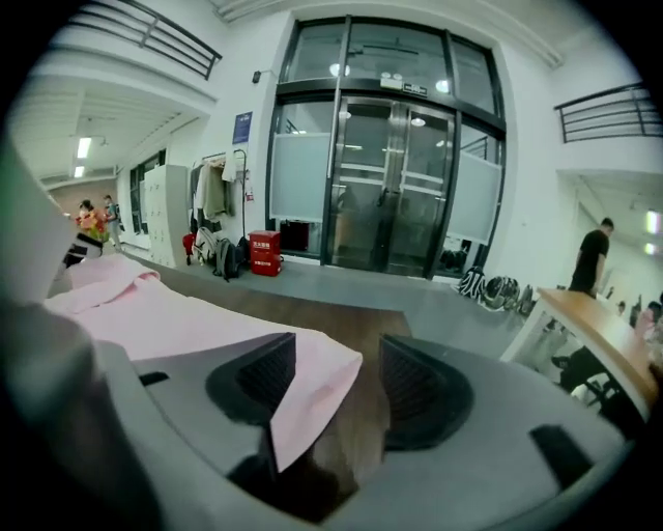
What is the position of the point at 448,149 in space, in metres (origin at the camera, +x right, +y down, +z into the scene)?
(1.517, -1.460, 1.539)

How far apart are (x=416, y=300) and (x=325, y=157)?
7.104ft

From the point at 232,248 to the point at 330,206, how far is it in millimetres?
1364

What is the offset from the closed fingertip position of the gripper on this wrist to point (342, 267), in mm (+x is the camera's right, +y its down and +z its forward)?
(134, 57, 2224)

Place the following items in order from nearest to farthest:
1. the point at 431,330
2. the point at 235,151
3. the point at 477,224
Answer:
the point at 431,330, the point at 235,151, the point at 477,224

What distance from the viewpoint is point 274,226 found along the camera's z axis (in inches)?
93.19

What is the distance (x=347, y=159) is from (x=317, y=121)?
2.366 ft

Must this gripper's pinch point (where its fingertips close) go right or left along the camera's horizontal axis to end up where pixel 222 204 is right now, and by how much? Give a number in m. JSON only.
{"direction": "left", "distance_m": 1.424}

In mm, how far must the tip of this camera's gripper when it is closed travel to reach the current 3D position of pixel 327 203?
2074

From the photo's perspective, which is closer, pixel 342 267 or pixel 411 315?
pixel 411 315

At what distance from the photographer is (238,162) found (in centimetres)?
160.9

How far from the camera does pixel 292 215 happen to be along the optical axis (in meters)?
2.23

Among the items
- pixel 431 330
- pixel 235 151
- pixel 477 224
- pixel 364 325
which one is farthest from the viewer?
pixel 477 224

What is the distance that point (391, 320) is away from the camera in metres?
0.46

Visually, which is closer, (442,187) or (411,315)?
(411,315)

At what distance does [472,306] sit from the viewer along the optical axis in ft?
5.11

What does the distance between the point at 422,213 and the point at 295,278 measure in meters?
1.88

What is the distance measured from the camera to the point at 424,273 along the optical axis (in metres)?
2.16

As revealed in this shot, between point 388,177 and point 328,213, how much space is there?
3.021 ft

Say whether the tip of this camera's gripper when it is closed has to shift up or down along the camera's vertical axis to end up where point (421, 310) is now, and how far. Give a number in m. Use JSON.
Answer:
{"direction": "down", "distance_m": 0.491}

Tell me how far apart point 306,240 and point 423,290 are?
1.82m

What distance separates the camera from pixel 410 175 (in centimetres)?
176.0

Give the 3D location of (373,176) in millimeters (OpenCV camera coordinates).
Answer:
(511, -1073, 1849)

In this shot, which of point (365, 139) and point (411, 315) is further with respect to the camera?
point (365, 139)

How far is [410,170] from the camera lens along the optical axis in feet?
5.70

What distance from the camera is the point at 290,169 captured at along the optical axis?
2.01m

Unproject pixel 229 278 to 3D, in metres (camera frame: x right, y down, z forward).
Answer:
(-1.278, 0.230, 1.695)
